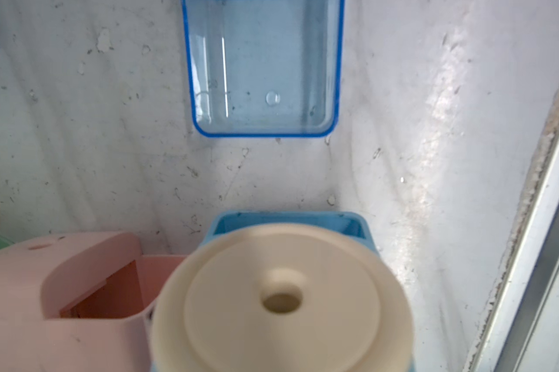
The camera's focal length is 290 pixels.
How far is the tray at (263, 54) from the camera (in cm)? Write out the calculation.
True size ≈ 6.2 cm
Opposite edges: (185, 51), (341, 51)
Size in the image = 341 - 185 = 156 px
Distance = focal length × true size / size in the image = 290 × 6.2 / 156 = 11.5 cm
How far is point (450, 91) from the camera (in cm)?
11.3
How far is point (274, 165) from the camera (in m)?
0.13
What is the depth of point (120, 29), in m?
0.12
